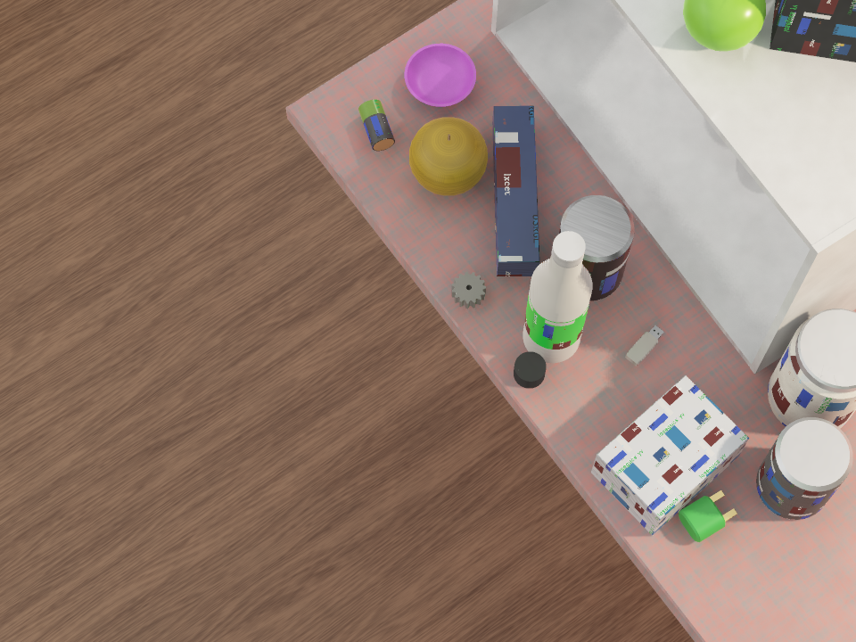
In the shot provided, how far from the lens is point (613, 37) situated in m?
1.960

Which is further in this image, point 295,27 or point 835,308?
point 295,27

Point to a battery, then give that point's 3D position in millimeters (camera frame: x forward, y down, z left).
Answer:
(376, 125), at (1899, -210, 55)

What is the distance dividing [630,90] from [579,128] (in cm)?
7.5

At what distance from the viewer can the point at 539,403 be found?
1.811m

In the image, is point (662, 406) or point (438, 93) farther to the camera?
point (438, 93)

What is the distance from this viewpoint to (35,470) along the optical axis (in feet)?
8.647

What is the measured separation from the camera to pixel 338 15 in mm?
2925

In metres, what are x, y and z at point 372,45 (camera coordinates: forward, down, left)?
(2.904, -0.452, 0.092)

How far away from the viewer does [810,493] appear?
1675 mm

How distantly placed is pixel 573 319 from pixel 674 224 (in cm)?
22.1

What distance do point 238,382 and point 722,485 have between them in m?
1.083

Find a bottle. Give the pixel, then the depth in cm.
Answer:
(558, 300), 168.6 cm

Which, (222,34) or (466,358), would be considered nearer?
(466,358)

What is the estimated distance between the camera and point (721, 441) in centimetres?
173.1

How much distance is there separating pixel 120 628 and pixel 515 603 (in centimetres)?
57.2

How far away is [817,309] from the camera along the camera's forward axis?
1736 mm

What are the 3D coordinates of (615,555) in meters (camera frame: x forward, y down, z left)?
(2.593, 0.343, -0.275)

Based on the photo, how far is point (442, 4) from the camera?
9.623 feet
